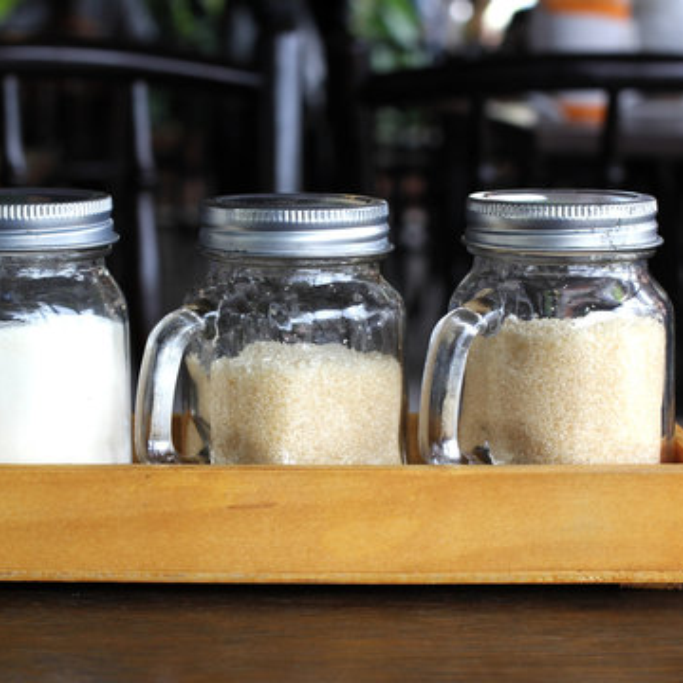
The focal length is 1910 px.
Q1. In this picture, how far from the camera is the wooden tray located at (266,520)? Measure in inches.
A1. Around 27.7 inches.

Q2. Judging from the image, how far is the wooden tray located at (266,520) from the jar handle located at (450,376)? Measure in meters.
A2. The distance is about 0.093 meters.

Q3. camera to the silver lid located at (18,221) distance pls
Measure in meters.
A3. Maybe 0.730 meters.

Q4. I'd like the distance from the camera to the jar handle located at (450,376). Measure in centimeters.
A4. Maybe 73.2 centimeters.

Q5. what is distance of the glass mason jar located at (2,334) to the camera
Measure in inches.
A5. The camera is 29.2 inches from the glass mason jar located at (2,334).

